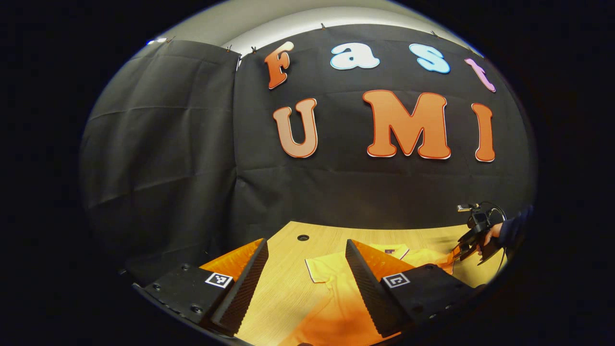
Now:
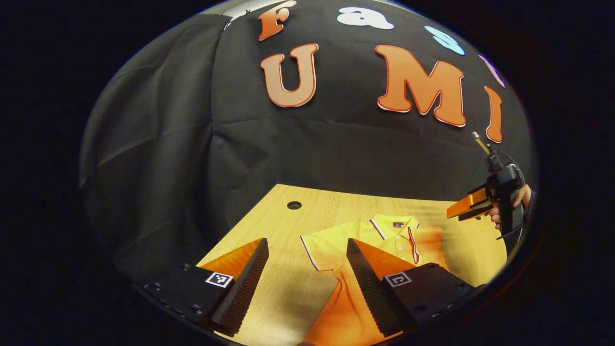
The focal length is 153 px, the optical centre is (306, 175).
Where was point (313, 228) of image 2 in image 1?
[316, 254]
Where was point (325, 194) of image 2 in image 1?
[330, 229]
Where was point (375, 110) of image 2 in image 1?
[366, 158]
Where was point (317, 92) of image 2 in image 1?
[319, 145]
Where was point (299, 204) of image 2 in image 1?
[307, 237]
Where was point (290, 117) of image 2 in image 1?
[300, 166]
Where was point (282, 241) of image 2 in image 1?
[289, 264]
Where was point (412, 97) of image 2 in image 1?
[397, 141]
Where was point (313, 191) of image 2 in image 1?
[319, 227]
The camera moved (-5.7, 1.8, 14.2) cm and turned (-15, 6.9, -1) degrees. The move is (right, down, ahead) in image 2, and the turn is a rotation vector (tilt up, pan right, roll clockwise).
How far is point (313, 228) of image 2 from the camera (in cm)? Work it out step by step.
Same point in image 1: (316, 254)
Lens distortion: too large to triangulate
Depth ~ 44.6 cm
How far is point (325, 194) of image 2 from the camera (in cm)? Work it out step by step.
Same point in image 1: (330, 229)
Lens distortion: too large to triangulate
Depth ~ 64.0 cm
